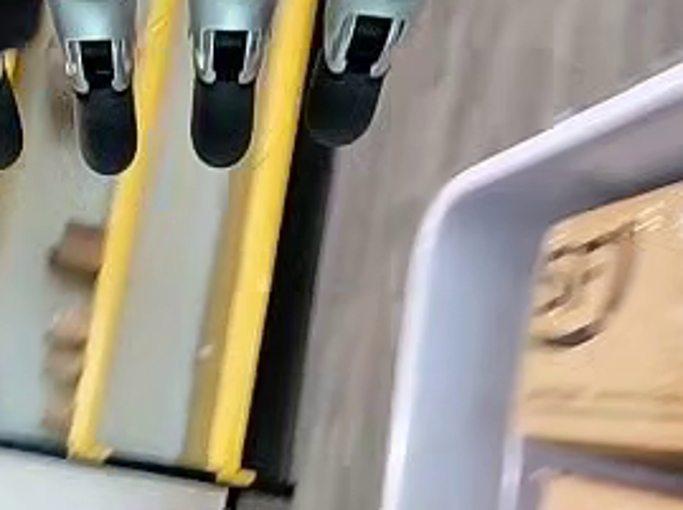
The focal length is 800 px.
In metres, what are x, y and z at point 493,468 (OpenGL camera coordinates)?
(0.100, -0.145, -0.566)

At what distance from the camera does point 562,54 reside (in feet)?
3.54

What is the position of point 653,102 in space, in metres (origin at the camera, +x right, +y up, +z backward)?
(0.140, 0.069, -0.409)

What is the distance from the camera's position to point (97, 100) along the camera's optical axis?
0.16m

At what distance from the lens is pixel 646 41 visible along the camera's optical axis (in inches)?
37.47

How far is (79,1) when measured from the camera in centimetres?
13.3

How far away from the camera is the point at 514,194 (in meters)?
0.52

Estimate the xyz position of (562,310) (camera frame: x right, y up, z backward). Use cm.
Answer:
(12.4, -3.3, -49.7)

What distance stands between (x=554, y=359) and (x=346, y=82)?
37.1 centimetres

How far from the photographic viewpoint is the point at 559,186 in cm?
49.8

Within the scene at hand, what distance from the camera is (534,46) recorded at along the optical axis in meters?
1.14

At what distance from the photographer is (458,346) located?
1.870 ft

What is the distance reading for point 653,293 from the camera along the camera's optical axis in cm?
44.1
